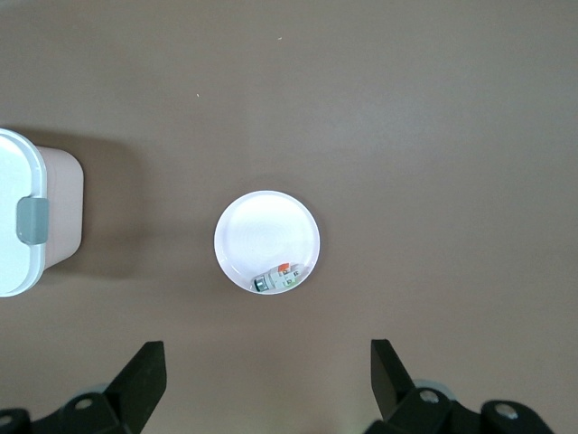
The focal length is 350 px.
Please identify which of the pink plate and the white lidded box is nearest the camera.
the white lidded box

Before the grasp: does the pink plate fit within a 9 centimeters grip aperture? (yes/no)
no

